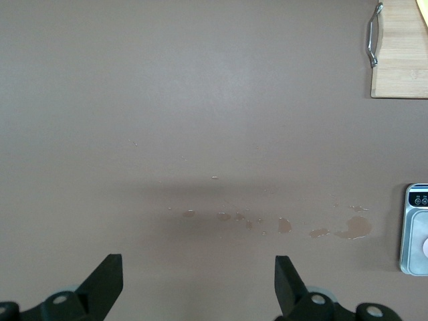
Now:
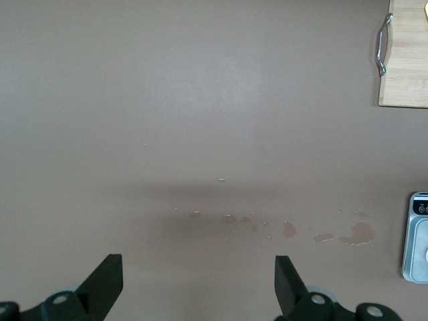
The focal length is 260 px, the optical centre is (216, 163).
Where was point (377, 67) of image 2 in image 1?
[368, 58]
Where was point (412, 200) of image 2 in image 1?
[408, 193]
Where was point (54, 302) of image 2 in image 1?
on the gripper
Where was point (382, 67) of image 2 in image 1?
[373, 58]
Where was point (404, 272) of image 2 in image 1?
[402, 265]
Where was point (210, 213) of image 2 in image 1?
[204, 211]
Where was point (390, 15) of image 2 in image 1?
[380, 4]
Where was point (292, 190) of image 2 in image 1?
[286, 186]
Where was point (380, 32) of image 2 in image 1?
[371, 22]
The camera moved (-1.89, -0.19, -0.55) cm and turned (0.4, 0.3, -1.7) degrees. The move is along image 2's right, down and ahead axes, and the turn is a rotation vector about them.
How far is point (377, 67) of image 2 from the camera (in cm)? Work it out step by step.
In image 1: (368, 58)
Lens distortion: small
With the camera's turn undone = (368, 58) rotated by (-0.4, -0.3, 1.7) degrees = (369, 65)
Shift in x = 369 - 377 = -8 px, too small to triangulate
Estimated depth ≈ 52.5 cm
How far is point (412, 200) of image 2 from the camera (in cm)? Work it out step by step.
In image 1: (408, 193)
Lens distortion: small
With the camera's turn undone = (408, 193) rotated by (-0.4, -0.3, 1.7) degrees = (405, 200)
Shift in x = 405 - 412 = -7 px, too small to triangulate
Estimated depth ≈ 54.5 cm
